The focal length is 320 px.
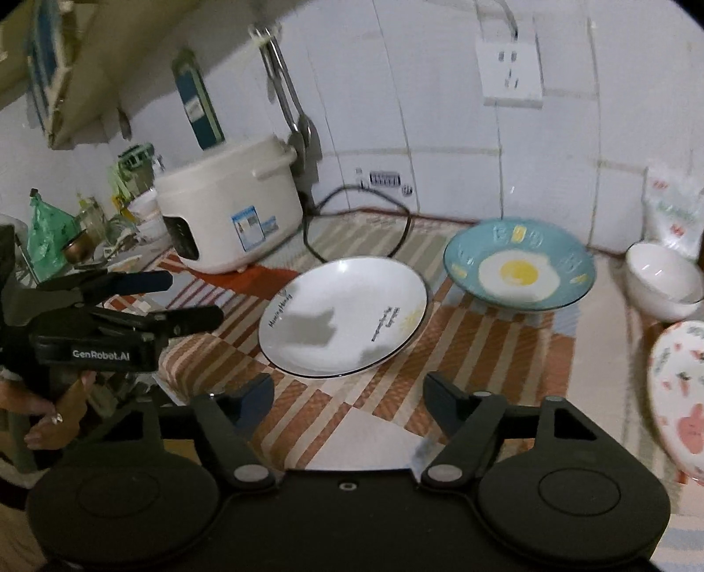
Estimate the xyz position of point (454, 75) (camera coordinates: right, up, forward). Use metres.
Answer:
(0.154, 0.325, 0.364)

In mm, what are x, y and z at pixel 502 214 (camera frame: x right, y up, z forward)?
(250, 145, 470)

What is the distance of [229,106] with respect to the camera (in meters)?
0.628

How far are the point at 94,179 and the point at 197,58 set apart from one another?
1.096 meters

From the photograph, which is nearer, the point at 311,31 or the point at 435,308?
the point at 435,308

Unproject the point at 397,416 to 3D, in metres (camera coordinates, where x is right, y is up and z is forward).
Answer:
(0.046, -0.102, 0.283)

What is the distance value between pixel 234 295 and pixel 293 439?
0.985ft

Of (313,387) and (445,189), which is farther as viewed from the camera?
(445,189)

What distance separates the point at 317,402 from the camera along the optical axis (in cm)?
31.9

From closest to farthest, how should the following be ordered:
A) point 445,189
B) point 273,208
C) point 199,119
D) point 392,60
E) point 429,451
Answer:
1. point 429,451
2. point 392,60
3. point 445,189
4. point 273,208
5. point 199,119

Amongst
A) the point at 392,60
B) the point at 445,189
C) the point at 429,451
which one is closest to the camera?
the point at 429,451

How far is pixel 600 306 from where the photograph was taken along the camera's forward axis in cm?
30.4

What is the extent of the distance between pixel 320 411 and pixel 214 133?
2.336ft

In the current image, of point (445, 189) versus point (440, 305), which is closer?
point (440, 305)

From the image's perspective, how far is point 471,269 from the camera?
0.408m

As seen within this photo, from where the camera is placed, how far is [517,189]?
0.427 m

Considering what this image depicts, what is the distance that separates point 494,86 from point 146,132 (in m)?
1.120

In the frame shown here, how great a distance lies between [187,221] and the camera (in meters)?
0.481

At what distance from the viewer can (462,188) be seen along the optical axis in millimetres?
485

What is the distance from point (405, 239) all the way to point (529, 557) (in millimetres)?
510

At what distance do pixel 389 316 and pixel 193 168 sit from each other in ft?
1.213

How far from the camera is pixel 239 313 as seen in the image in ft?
1.545

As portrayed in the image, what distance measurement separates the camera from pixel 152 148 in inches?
36.30
